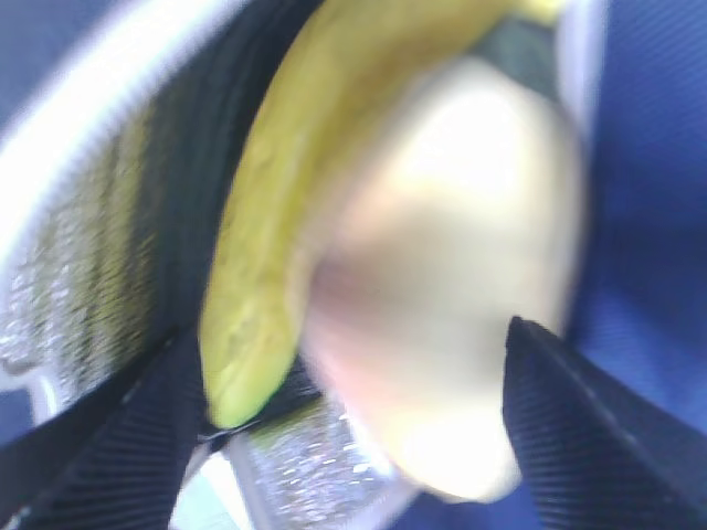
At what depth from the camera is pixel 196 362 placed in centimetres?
11.5

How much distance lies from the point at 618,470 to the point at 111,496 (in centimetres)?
7.1

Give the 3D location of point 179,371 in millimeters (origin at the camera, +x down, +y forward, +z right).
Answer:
(24, 105, -34)

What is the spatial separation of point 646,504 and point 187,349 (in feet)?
0.269

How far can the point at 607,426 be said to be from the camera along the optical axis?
0.258 ft

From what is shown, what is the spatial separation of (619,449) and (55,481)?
0.236 ft

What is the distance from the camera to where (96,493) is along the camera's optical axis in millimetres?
74

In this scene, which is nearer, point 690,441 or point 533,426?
point 690,441

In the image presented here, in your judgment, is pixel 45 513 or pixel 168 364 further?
pixel 168 364

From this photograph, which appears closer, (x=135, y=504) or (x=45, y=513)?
(x=45, y=513)

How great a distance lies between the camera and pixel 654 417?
8.1 centimetres

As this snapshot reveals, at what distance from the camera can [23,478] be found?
0.215 ft

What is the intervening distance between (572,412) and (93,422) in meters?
0.074

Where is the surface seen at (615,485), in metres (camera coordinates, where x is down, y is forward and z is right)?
(0.033, 0.074, 0.035)

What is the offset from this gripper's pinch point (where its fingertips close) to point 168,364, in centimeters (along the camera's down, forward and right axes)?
(-0.3, -2.2, -3.3)

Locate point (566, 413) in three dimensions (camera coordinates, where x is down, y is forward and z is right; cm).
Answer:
(2.8, 9.0, 3.5)

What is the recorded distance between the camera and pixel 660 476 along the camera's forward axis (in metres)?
0.066

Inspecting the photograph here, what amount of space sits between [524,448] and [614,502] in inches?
1.34

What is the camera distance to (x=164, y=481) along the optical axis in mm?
99

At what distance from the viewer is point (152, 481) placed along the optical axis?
0.311ft

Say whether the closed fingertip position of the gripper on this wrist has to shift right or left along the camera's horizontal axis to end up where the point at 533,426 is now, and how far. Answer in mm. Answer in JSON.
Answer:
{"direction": "right", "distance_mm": 35}

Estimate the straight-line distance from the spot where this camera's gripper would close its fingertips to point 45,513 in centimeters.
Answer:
6.9

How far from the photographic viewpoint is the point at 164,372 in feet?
0.321
